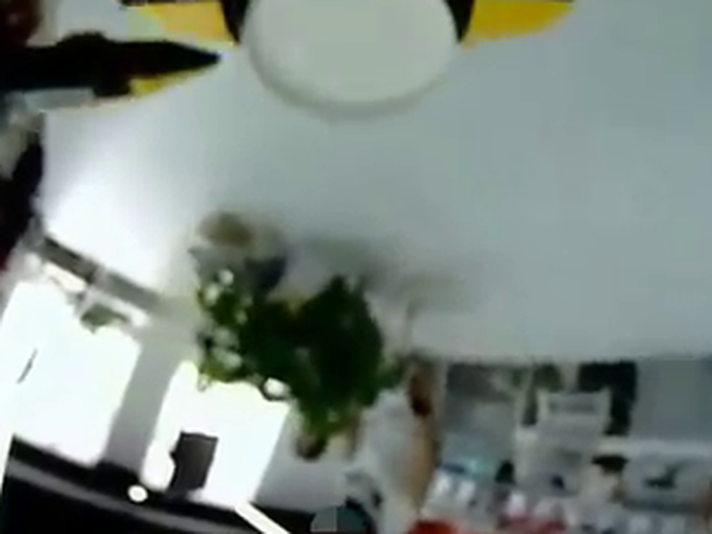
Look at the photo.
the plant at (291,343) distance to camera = 71.6 centimetres.
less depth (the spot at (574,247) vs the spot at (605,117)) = The spot at (605,117).
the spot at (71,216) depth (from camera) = 121.0 centimetres.
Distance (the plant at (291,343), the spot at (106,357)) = 459.3 centimetres.
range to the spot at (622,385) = 241.0 centimetres.
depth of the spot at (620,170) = 39.9 centimetres.
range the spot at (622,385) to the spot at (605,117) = 262.2 centimetres.
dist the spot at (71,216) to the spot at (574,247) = 131.3 centimetres.
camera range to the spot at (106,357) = 443.3 centimetres.
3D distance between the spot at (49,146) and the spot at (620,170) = 96.7 centimetres.
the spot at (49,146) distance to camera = 77.4 centimetres.
